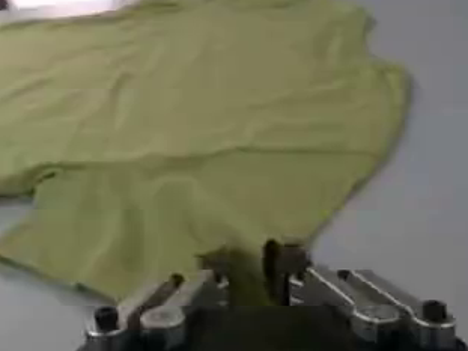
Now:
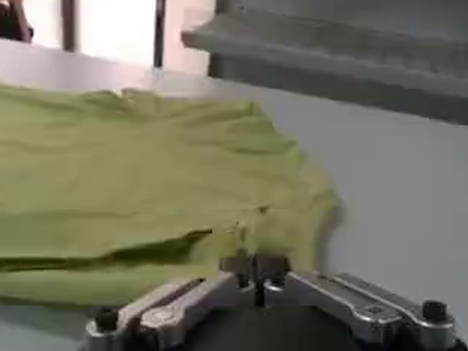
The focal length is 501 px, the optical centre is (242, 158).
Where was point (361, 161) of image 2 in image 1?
[373, 8]
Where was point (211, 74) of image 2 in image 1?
hidden
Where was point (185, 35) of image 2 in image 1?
out of view
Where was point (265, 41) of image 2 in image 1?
out of view
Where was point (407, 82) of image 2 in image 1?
out of view
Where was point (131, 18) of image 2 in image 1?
out of view
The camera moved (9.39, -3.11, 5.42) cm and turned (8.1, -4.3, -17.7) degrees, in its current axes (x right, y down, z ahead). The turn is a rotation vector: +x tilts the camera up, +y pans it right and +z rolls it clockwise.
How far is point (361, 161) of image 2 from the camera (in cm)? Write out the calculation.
In image 1: (373, 8)
Lens distortion: small
Corrected for the turn = (373, 8) rotated by (-8.1, 4.3, 17.7) degrees = (439, 131)
Parallax in x = 439 - 361 = 78 px
Pixels from centre = 439 - 242 = 197 px
Depth = (focal length * move right - pixels from centre * move ahead) / parallax = (501 * 9.39 - 197 * 5.42) / 78 = (4704.39 - 1067.74) / 78 = 3636.65 / 78 = 46.6 cm
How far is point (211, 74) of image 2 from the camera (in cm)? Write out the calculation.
In image 1: hidden, so can't triangulate
Estimated depth ~ 157.0 cm
